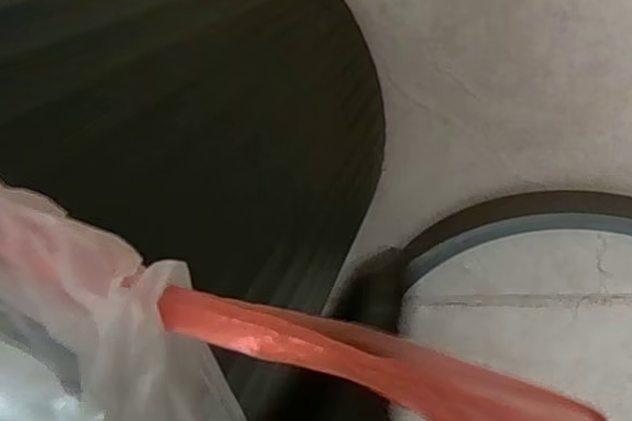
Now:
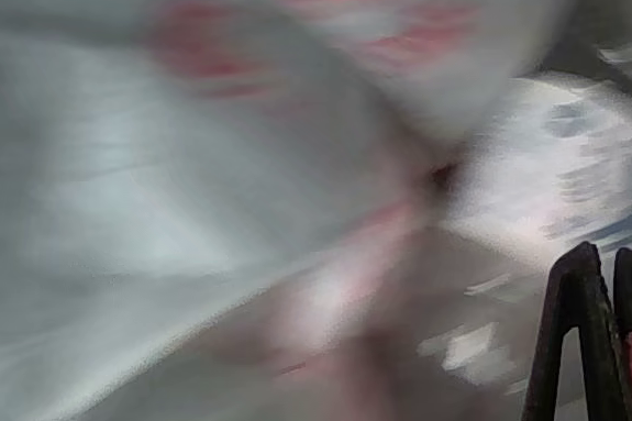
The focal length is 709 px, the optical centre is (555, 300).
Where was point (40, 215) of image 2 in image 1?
out of view
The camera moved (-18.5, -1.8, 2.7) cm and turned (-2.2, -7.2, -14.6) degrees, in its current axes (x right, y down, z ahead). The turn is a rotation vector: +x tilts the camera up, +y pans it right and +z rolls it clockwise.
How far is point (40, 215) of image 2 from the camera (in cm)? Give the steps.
Same point in image 1: out of view, so can't triangulate
Depth: about 16.5 cm
